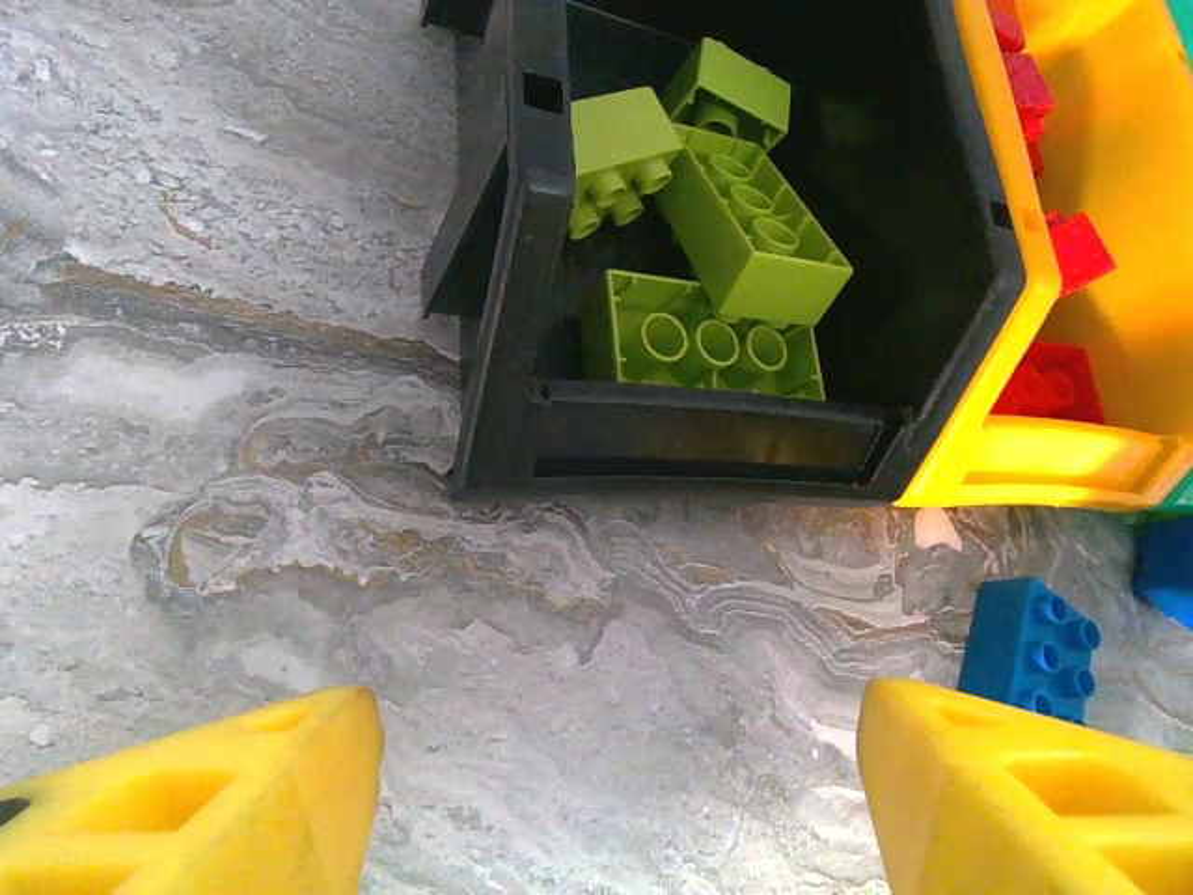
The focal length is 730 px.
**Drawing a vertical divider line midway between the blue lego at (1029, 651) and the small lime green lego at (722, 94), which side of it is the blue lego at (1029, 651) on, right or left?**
Right.

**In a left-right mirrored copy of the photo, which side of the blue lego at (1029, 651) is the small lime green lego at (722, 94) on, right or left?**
Right.

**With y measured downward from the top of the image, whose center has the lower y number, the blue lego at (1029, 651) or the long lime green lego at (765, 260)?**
The long lime green lego.

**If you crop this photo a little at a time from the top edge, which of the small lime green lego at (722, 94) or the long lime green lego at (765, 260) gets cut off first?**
The small lime green lego.

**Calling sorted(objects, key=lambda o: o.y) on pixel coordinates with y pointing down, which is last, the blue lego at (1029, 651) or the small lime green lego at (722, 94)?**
The blue lego.

